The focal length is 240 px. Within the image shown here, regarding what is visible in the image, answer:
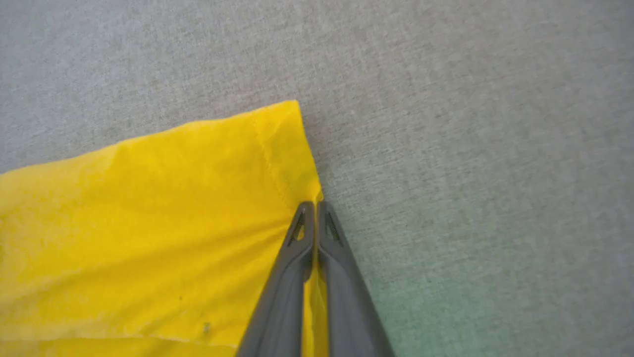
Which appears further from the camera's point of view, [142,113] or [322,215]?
[142,113]

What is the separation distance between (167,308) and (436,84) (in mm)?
148

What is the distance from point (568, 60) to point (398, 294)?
124mm

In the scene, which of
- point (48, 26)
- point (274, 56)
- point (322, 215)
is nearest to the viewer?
point (322, 215)

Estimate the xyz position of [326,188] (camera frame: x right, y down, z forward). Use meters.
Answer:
(0.005, 0.004, 0.103)

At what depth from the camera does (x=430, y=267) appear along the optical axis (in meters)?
0.095

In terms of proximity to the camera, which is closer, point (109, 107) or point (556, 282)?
point (556, 282)

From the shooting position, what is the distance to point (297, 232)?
84 millimetres

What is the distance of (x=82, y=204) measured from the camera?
0.355ft

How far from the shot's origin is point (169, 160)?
0.103 meters

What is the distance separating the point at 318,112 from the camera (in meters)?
0.107

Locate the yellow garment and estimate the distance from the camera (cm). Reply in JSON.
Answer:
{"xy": [149, 223], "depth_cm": 10.5}

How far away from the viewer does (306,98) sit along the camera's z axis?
0.109 meters

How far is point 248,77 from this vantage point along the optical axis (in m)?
0.115

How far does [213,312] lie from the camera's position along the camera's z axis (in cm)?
9.6

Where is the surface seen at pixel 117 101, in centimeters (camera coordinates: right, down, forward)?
(-10.2, -4.0, 12.3)

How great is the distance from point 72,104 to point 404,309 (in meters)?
0.194

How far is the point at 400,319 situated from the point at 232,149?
0.095m
